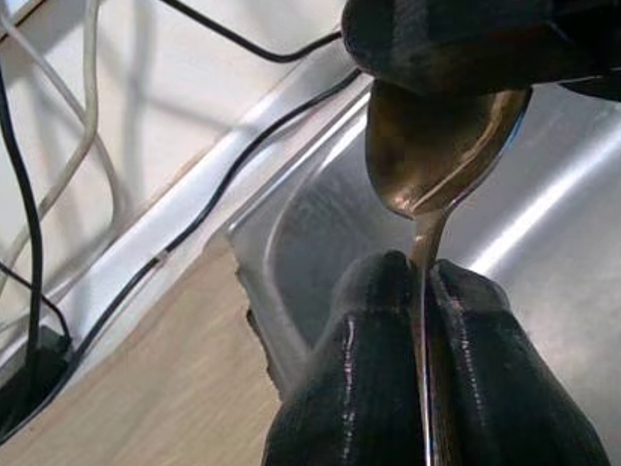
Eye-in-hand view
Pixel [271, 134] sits 21.0 in from the camera.
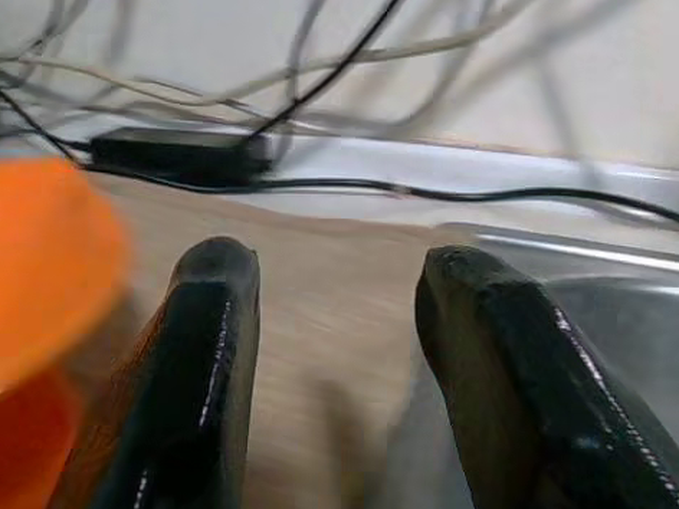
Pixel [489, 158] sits 16.6 in from the camera.
